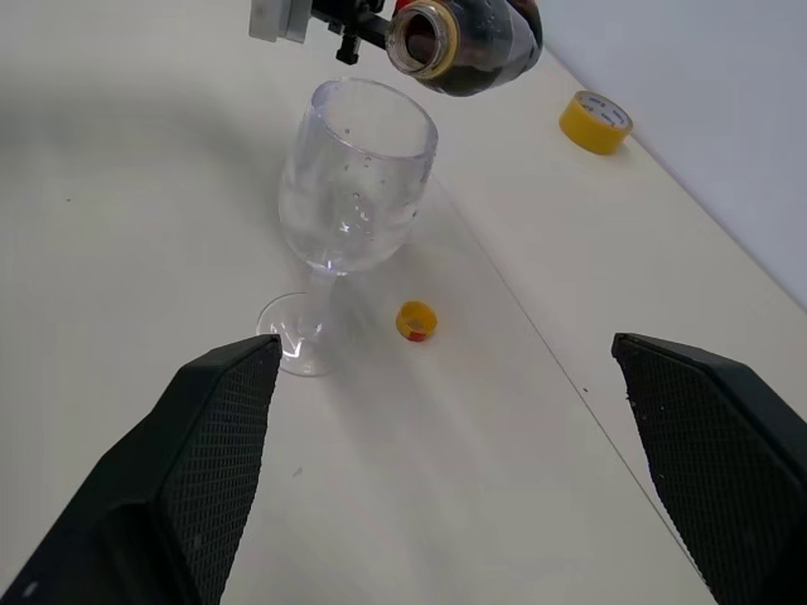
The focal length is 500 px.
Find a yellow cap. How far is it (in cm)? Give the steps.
Pixel: (416, 322)
Opposite edges: (399, 313), (434, 330)
Apparent size = √((434 − 399)² + (330 − 313)²) = 39 px
True size ≈ 2.9 cm
Depth = focal length × true size / apparent size = 500 × 2.9 / 39 = 37.2 cm
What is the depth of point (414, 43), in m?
0.241
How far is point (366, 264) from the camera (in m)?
0.260
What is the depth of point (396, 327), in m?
0.374
